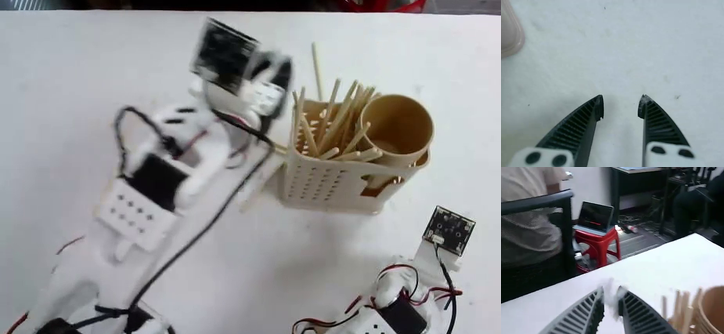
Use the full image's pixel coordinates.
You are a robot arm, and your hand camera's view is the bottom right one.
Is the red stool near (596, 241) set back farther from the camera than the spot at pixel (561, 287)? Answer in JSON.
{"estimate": true}
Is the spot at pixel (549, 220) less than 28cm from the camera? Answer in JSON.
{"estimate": false}
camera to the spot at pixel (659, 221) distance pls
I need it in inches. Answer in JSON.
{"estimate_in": 105.3}
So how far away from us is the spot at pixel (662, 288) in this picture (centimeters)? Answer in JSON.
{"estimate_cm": 47.0}
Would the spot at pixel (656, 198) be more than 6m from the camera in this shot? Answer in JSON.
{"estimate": false}
